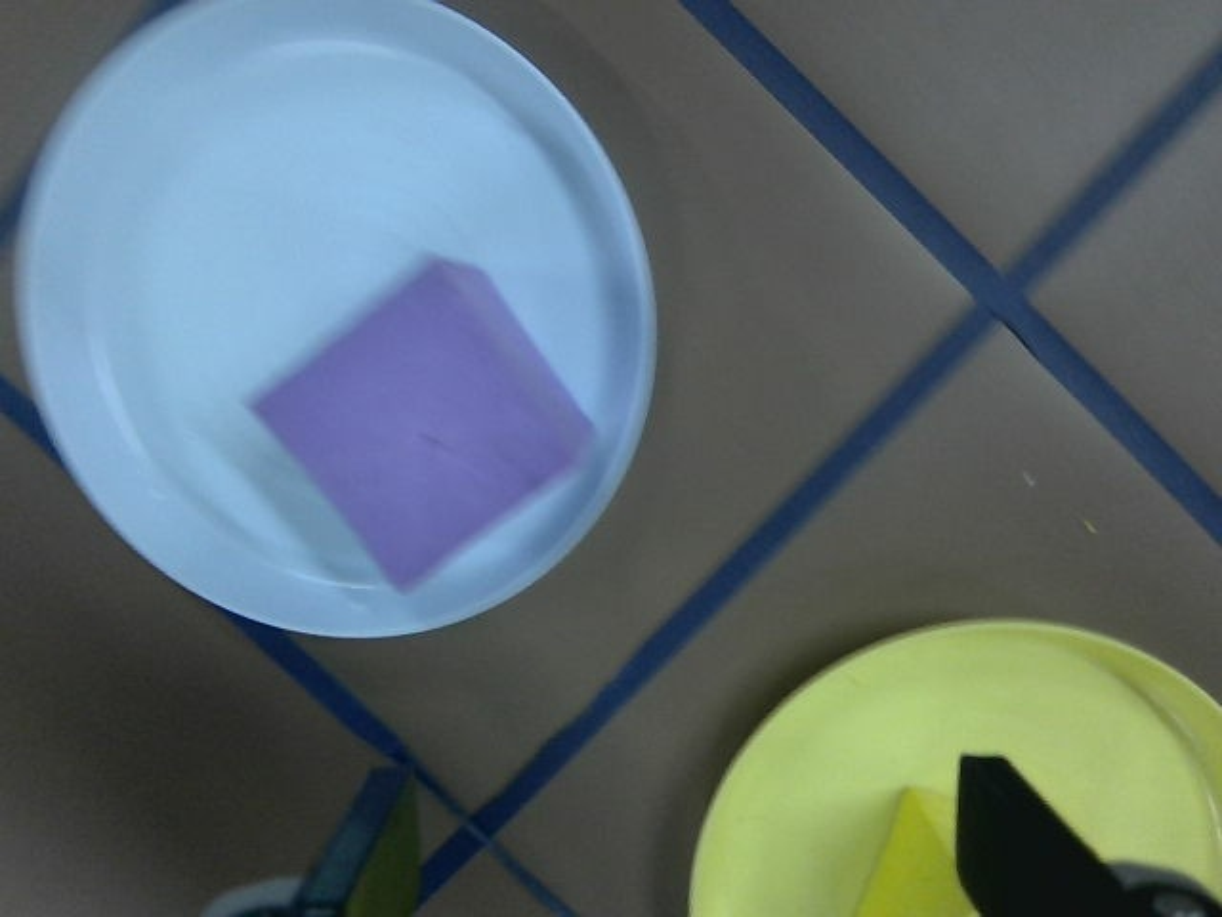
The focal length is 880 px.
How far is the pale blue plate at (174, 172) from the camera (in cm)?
27.2
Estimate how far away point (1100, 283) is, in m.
0.271
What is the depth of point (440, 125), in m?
0.269
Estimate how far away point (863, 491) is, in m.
0.282
